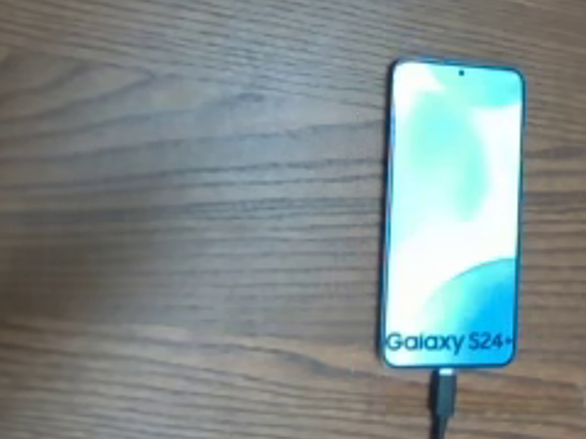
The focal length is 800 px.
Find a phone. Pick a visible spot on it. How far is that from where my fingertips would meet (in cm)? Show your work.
Where the fingertips would meet: at (301, 397), depth ≈ 9.5 cm
Phone: at (457, 101), depth ≈ 41.5 cm
Ahead = object depth - fingertip depth = 41.5 - 9.5 = 32.0 cm
Right of the fingertips ≈ 7.9 cm
Down from the fingertips ≈ -4.2 cm
Total distance = √(ahead² + right² + down²) = √(32.0² + 7.9² + (-4.2)²) = 33.2 cm
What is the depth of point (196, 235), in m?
0.385
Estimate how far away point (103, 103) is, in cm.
37.7
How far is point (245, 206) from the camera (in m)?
0.392
